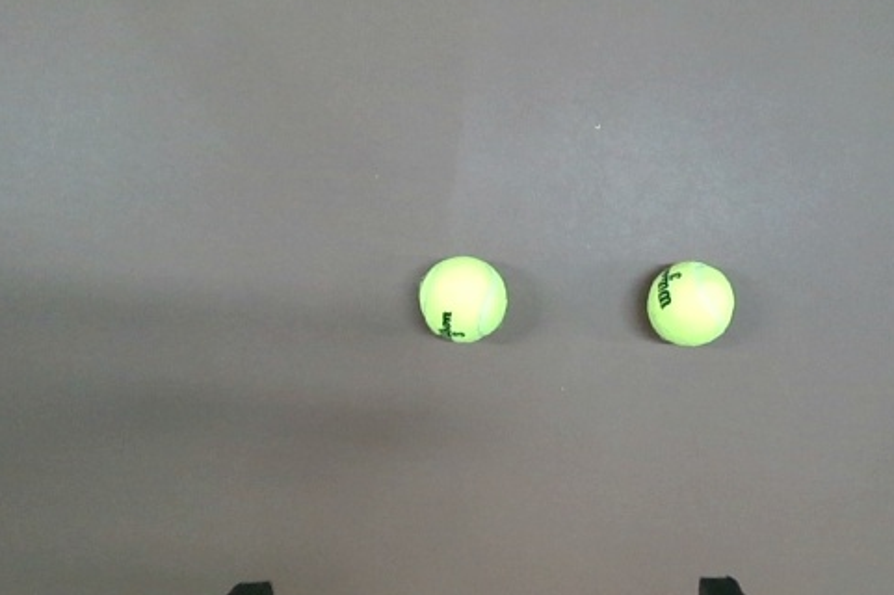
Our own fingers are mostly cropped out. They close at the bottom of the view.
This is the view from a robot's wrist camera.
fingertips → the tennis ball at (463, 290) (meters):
0.387
